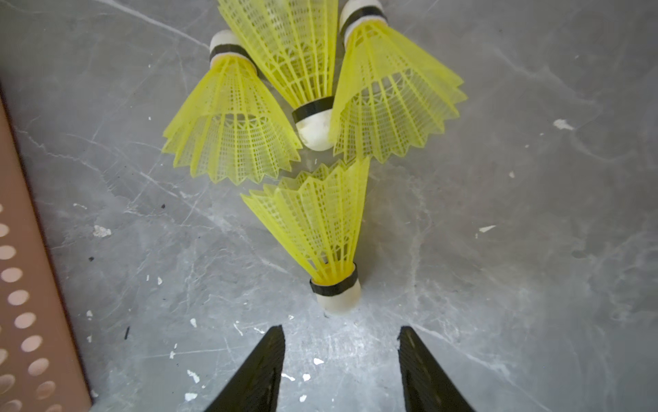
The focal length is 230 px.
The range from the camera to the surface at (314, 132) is 124mm.
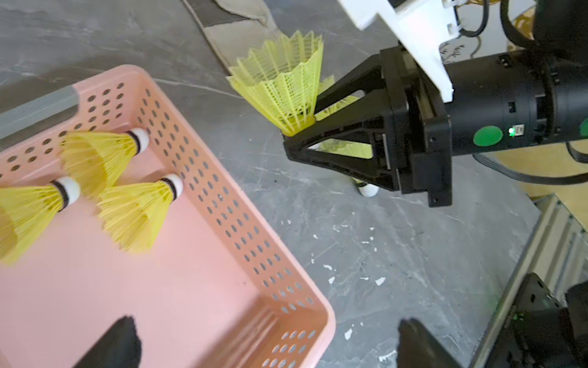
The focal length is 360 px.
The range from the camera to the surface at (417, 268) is 512mm.
